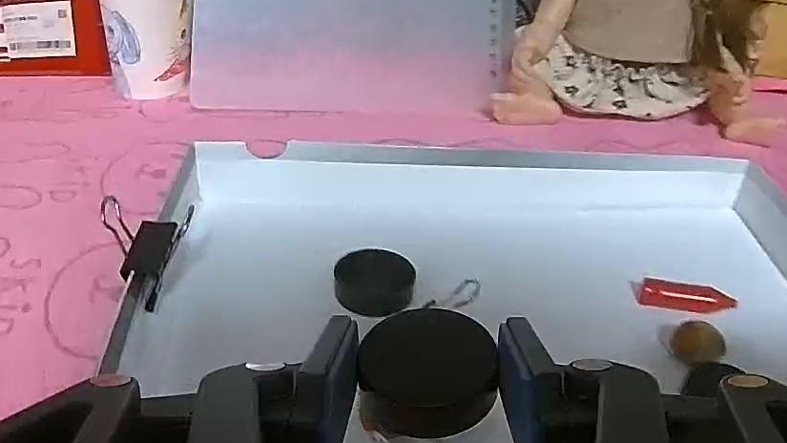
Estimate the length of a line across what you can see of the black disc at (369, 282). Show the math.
Actual size ≈ 3.3 cm
Opposite edges: (334, 282), (414, 282)
Size in pixels = 414 - 334 = 80 px
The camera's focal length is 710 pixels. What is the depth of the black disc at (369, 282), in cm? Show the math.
Distance from the camera = focal length · actual size / size in pixels = 710 · 3.3 / 80 = 29.3 cm
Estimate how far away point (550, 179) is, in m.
0.367
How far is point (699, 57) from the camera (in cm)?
50.0
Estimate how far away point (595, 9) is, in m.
0.502
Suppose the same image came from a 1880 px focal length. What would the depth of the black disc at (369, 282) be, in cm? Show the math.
Distance from the camera = focal length · actual size / size in pixels = 1880 · 3.3 / 80 = 77.5 cm
